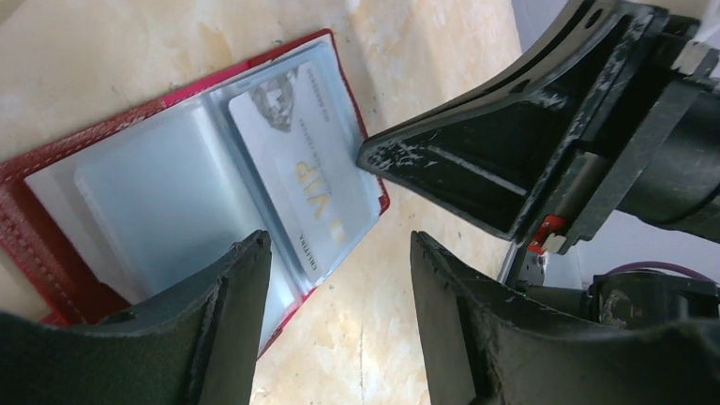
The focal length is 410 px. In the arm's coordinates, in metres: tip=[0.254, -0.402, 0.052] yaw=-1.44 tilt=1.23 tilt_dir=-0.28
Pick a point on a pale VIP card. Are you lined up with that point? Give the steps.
Pale VIP card: at (290, 127)
Where the gripper would land, going straight down: (287, 242)
Gap right in the image ≈ -0.004 m
Gap up in the image ≈ 0.047 m
Image right, in the arm's axes = (cos(yaw), sin(yaw)) = (cos(-1.44), sin(-1.44)) = (0.130, -0.991)
Image up, in the arm's axes = (-sin(yaw), cos(yaw)) = (0.991, 0.130)
Move = gap right * image right + gap up * image up = -0.004 * (0.130, -0.991) + 0.047 * (0.991, 0.130) = (0.046, 0.010) m
Target = tip + move = (0.254, -0.402) + (0.046, 0.010) = (0.300, -0.392) m
Distance to move = sqrt(0.046^2 + 0.010^2) = 0.047 m
Lined up (within 0.02 m)? 0.047 >= 0.02, so no
